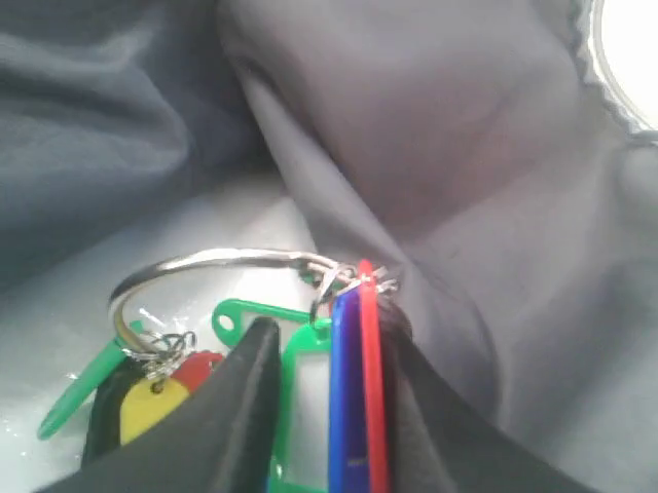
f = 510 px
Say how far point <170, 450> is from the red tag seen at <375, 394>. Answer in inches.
1.5 inches
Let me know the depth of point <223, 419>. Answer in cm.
7.6 centimeters
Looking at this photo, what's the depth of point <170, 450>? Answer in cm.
6.7 centimeters
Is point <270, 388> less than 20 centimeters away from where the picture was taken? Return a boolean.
true
